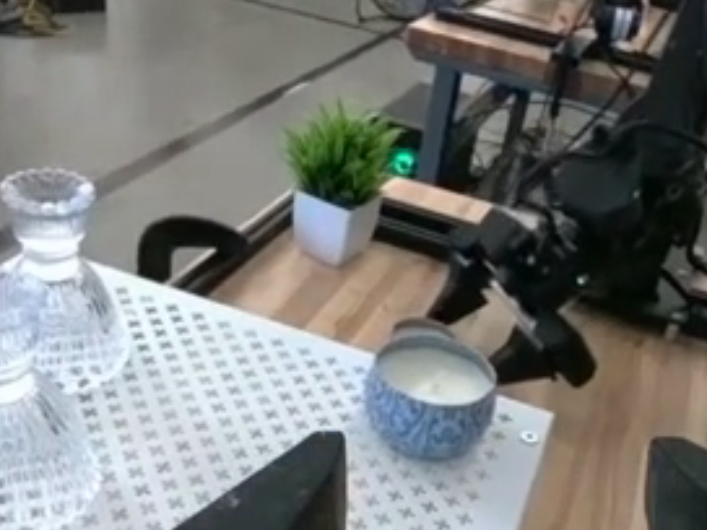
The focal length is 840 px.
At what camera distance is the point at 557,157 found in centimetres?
65.2

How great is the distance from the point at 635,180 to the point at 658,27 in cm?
137.4

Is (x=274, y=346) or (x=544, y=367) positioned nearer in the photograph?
(x=274, y=346)

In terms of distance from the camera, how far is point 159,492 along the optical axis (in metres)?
0.353

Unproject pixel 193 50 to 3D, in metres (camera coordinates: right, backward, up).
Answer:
(-0.782, -4.371, 1.053)

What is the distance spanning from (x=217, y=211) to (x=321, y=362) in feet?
8.196

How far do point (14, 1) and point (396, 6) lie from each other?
2.225 meters

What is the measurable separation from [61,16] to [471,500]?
468.5cm

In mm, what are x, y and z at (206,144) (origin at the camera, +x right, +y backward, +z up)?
(-560, -3374, 459)

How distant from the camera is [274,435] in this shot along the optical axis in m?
0.393

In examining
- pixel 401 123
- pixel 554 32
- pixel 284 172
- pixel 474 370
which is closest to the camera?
pixel 474 370

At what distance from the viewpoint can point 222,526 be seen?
0.077 m

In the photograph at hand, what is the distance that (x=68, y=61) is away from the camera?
4.013 m

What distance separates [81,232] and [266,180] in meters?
2.775

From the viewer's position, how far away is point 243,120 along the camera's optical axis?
364.8 cm

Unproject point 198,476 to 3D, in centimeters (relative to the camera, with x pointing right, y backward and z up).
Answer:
(-6.6, -36.3, -9.2)

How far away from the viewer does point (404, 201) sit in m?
0.986

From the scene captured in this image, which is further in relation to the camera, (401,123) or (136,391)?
(401,123)

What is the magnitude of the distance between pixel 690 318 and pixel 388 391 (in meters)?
0.569

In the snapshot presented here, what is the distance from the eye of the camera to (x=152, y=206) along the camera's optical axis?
2.875 m

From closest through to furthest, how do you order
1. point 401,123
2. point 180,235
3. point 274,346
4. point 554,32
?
1. point 274,346
2. point 180,235
3. point 554,32
4. point 401,123

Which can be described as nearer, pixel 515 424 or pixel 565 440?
pixel 515 424

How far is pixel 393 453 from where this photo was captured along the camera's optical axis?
0.391m
